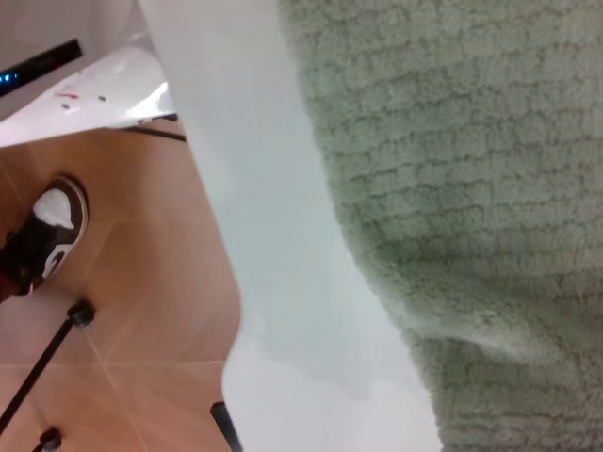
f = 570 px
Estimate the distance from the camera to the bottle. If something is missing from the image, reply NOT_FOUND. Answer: NOT_FOUND
Is the shoe more than 50cm from where the picture was taken? Write 1 for yes and 0 for no. If something is missing from the image, reply NOT_FOUND. Answer: 1
